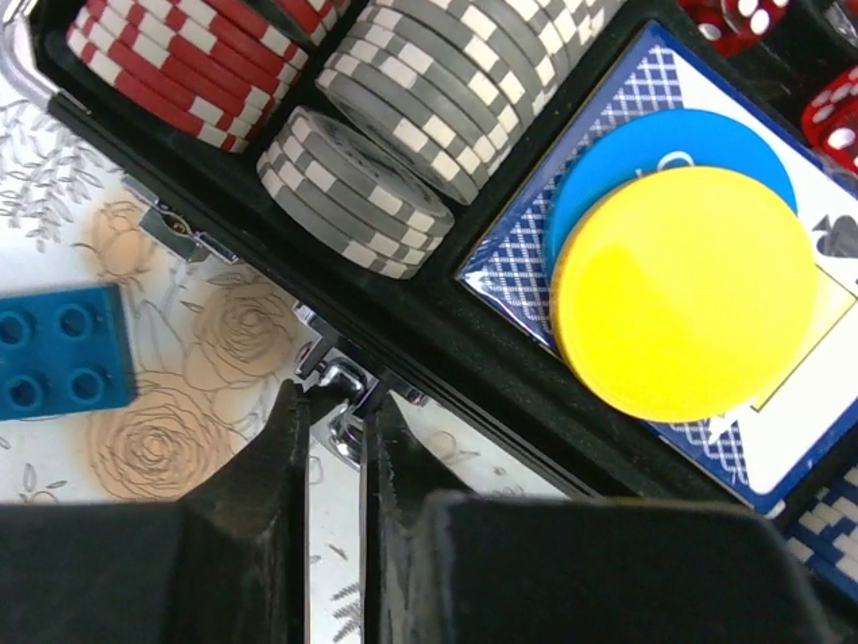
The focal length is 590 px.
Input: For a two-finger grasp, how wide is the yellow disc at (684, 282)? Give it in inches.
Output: The breadth of the yellow disc at (684, 282) is about 2.0 inches.
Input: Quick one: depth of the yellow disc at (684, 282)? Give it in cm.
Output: The camera is separated from the yellow disc at (684, 282) by 11.3 centimeters.
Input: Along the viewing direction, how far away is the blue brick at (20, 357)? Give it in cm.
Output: The distance from the camera to the blue brick at (20, 357) is 14.7 centimeters.
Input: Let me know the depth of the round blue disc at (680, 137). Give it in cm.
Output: The z-distance from the camera to the round blue disc at (680, 137) is 11.4 centimeters.
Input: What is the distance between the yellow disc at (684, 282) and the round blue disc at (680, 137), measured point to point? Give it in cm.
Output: The distance separating the yellow disc at (684, 282) and the round blue disc at (680, 137) is roughly 2.9 centimeters.
